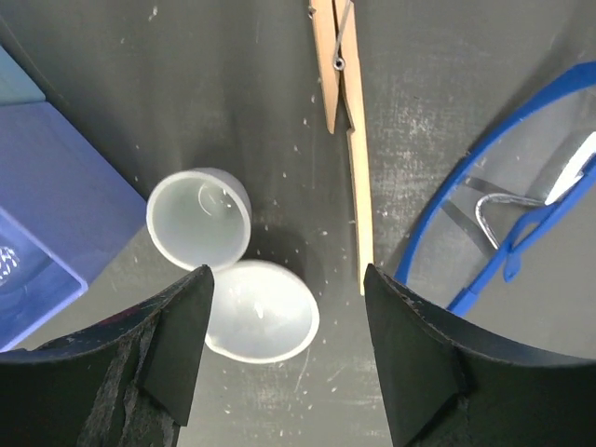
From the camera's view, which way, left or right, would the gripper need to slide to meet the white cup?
Left.
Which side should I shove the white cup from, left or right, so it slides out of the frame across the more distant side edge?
Left.
